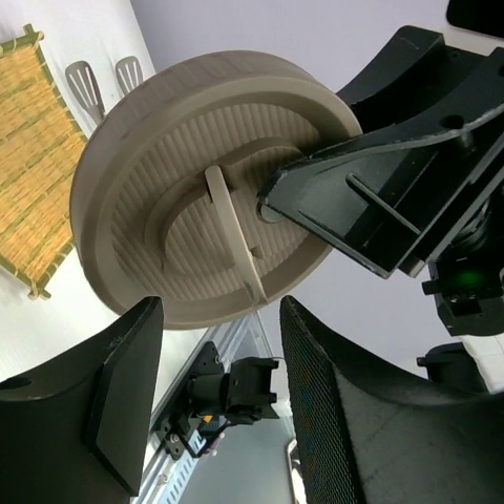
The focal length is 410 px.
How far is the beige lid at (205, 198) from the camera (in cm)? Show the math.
Physical size ≈ 10.5 cm
Edges: (171, 328), (245, 52)
Apparent size = √((245 - 171)² + (328 - 52)²) = 286 px
Distance = focal length · physical size / apparent size = 410 · 10.5 / 286 = 15.1 cm
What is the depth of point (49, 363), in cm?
8.7
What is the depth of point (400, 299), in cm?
80.3
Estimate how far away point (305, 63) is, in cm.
67.2
